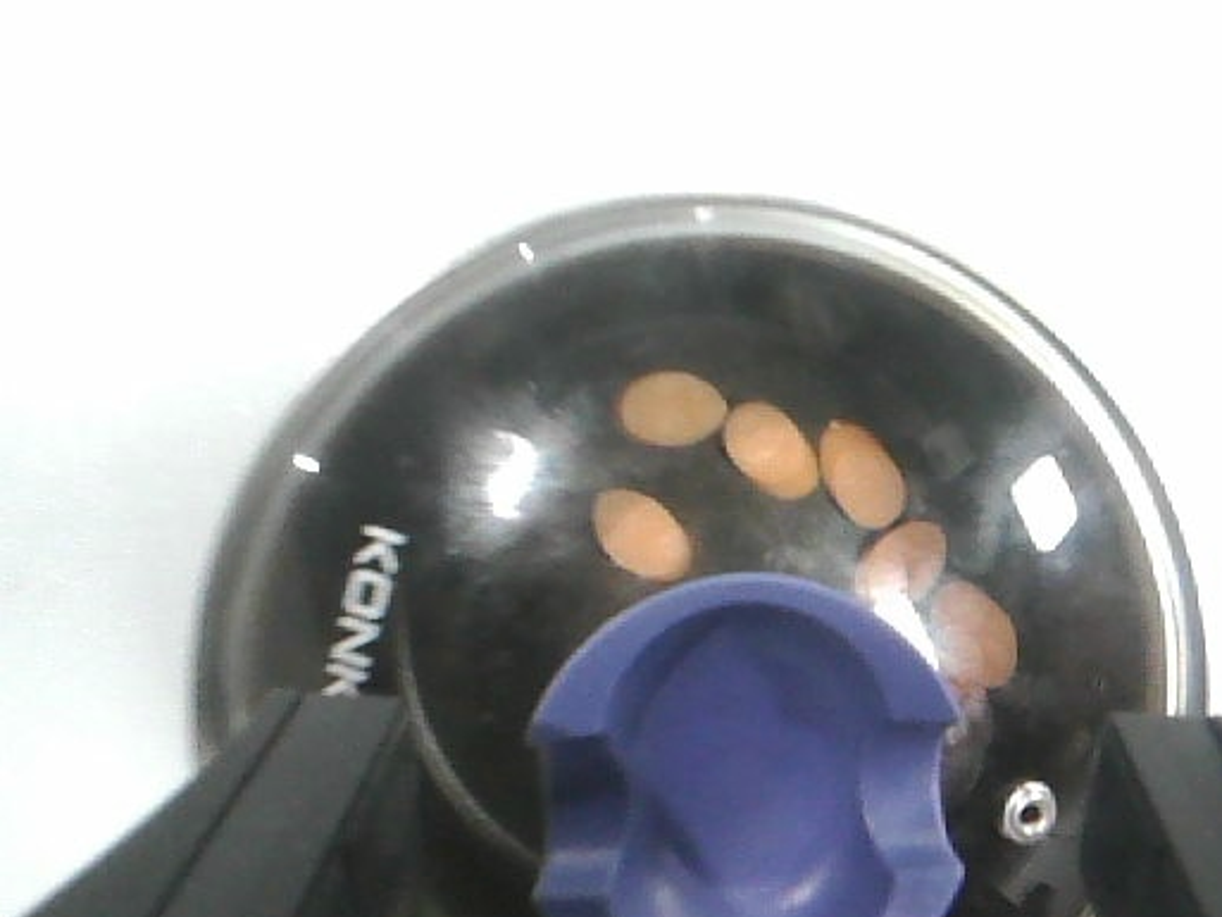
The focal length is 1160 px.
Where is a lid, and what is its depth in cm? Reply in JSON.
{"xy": [651, 398], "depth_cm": 26.8}
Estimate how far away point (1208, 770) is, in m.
0.095
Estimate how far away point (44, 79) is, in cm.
26.3
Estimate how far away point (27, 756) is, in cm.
27.4
